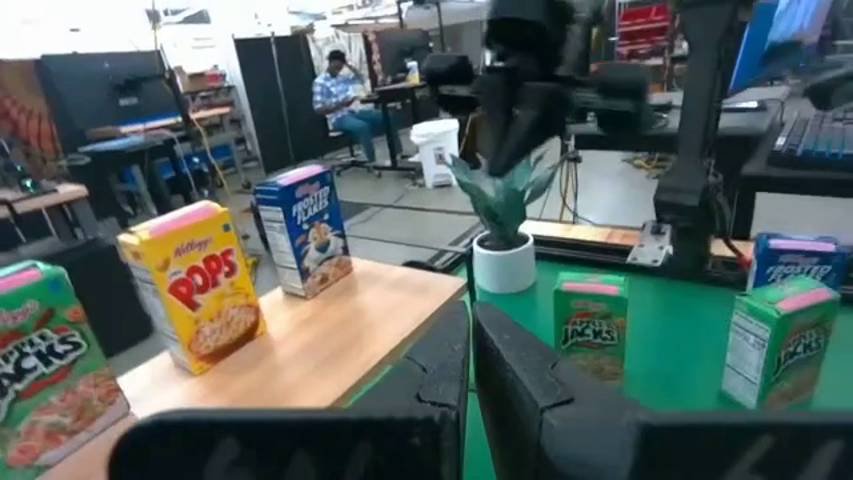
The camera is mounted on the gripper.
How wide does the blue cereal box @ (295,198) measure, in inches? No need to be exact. 3 in
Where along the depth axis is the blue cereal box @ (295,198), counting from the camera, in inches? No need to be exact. 17 in
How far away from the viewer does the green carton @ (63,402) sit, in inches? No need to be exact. 11 in
